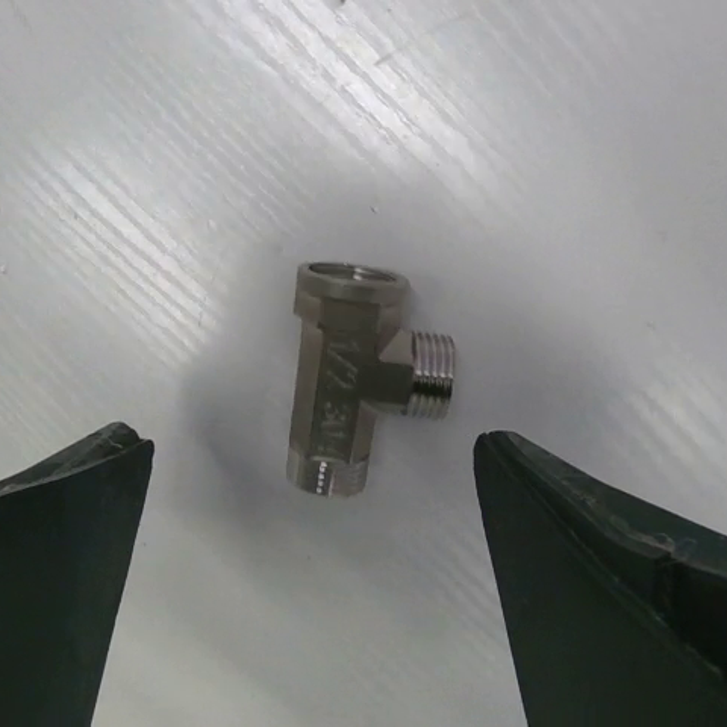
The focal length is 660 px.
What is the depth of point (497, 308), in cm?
16.0
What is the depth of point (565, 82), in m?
0.148
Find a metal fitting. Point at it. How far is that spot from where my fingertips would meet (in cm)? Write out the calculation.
Where the fingertips would meet: at (309, 441), depth ≈ 14.9 cm
Metal fitting: at (376, 367), depth ≈ 14.6 cm
Forward = object depth - fingertip depth = 14.6 - 14.9 = -0.3 cm
Right of the fingertips ≈ 1.5 cm
Down from the fingertips ≈ -1.7 cm
Distance = √(forward² + right² + down²) = √((-0.3)² + 1.5² + (-1.7)²) = 2.3 cm
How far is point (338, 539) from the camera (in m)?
0.177
